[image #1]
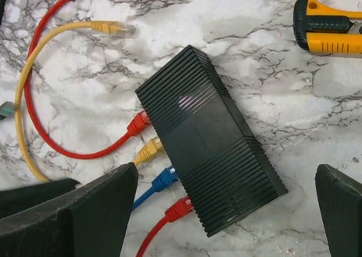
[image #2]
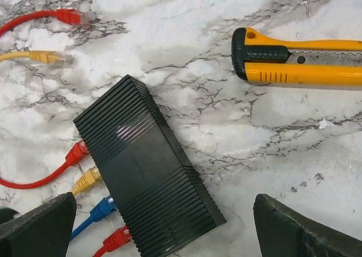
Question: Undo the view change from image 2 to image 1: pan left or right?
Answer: right

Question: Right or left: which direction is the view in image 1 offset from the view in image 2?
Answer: left

